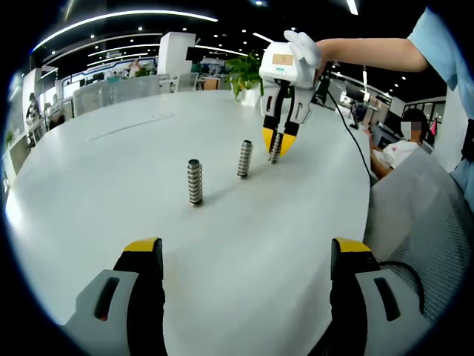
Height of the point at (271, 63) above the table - 6.4 in.
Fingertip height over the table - 1.1 in.
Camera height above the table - 5.5 in.
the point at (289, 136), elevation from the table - 2.4 in.
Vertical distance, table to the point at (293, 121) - 3.4 in.
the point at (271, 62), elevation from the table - 6.5 in.
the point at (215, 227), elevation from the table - 0.0 in.
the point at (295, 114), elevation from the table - 3.9 in.
